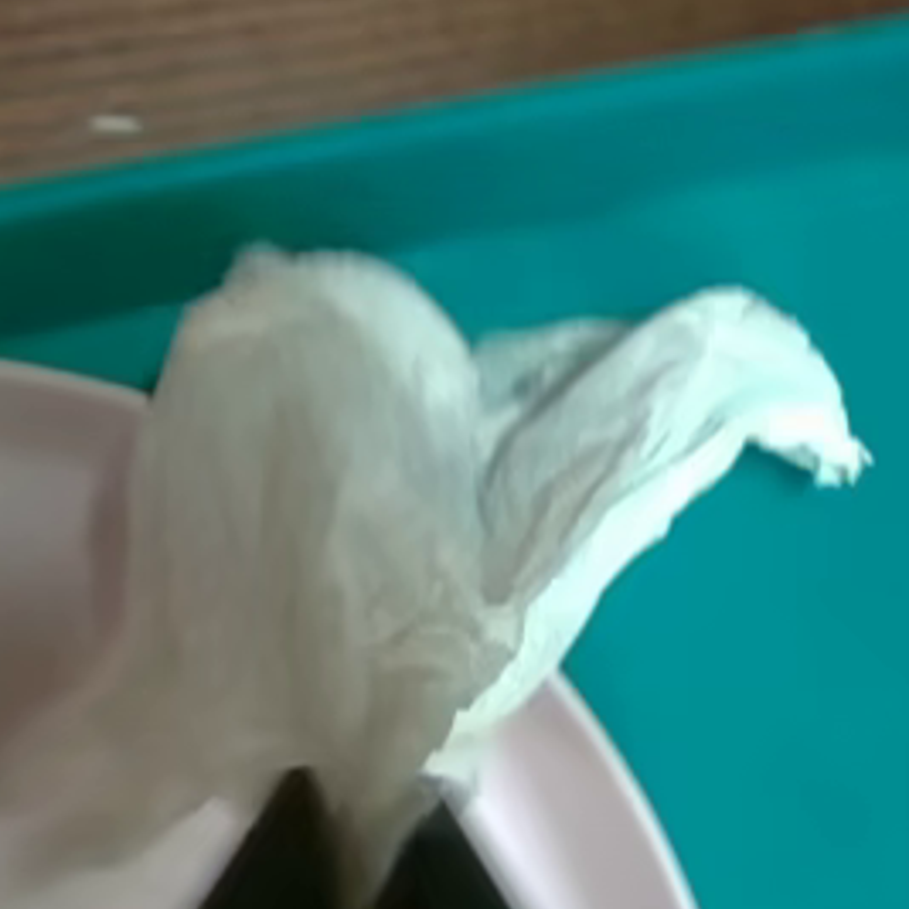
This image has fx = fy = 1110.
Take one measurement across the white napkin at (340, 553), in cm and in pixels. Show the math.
True span ≈ 9.1 cm
Endpoints: (45, 816), (600, 322)
Apparent span = √((600 - 45)² + (816 - 322)²) = 743 px
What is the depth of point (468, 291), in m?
0.147
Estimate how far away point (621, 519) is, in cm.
12.6
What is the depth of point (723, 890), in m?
0.147
